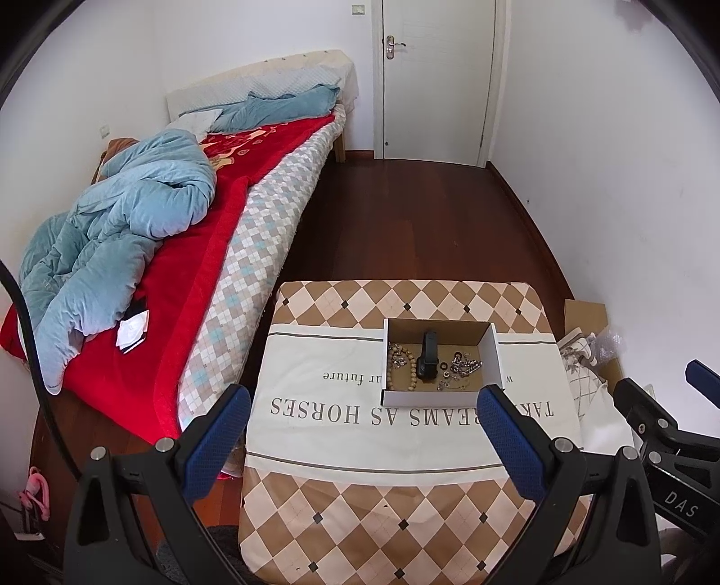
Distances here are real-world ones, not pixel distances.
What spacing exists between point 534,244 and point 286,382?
5.032 ft

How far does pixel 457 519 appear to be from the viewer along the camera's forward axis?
29.2 centimetres

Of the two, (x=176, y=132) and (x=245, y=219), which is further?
(x=176, y=132)

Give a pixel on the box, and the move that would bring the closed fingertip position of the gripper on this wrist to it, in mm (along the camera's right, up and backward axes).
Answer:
[438, 398], offset (110, -98, -238)

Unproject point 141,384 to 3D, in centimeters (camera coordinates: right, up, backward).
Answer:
(-40.3, -14.6, -37.0)

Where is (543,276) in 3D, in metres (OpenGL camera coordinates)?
(0.936, 0.147, -1.204)

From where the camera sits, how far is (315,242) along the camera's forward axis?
1.363 m

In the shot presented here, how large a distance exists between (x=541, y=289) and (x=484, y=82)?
1.583 metres

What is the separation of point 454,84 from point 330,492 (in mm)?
2306

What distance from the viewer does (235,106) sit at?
1479 millimetres

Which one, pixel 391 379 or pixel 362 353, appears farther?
pixel 362 353

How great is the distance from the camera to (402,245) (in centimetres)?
133.3

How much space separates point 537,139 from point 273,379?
175.4 cm

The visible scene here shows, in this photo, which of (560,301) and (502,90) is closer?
(560,301)

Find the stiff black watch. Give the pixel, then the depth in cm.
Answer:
(426, 355), 41.3 cm

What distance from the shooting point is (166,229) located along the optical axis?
0.578 metres

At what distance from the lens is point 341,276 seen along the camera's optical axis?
1.210 metres

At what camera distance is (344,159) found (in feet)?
6.574

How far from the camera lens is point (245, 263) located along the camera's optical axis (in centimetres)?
60.6

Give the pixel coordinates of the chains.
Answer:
[465, 363]
